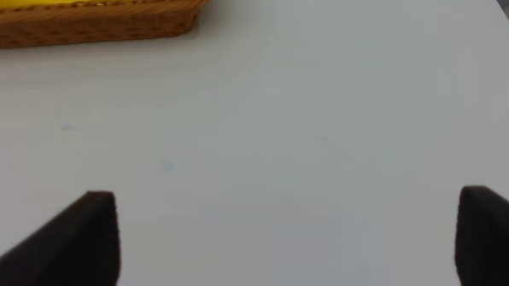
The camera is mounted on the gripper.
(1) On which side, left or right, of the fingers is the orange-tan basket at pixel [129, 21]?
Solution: left
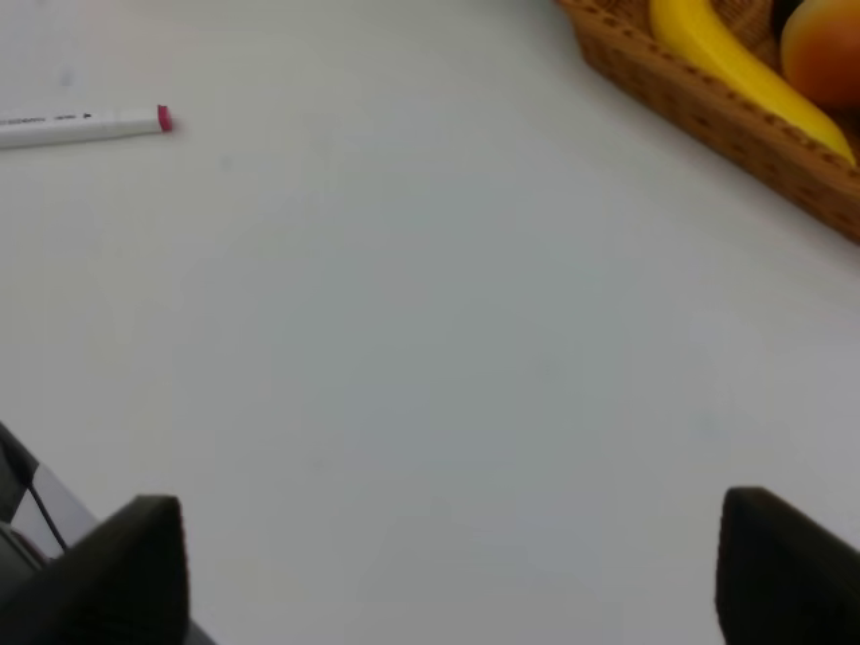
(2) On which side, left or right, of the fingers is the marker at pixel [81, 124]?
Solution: left
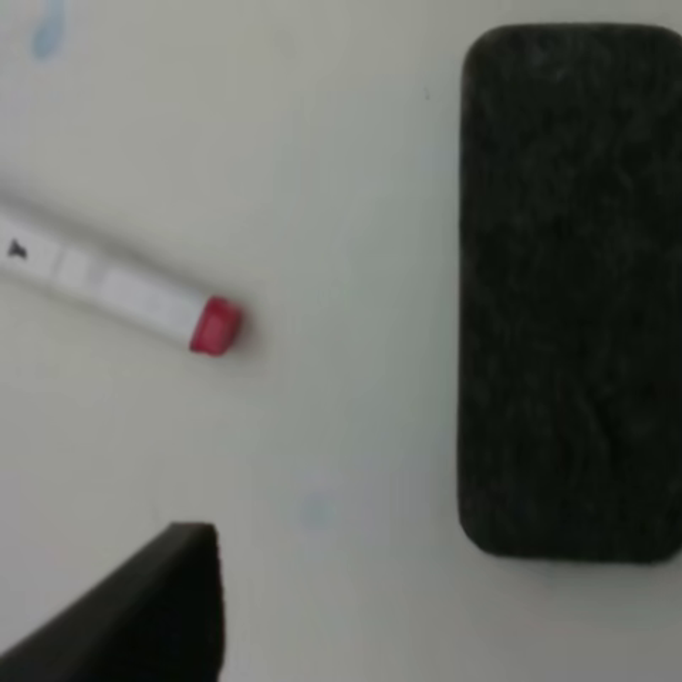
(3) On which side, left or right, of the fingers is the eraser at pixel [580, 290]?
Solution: right
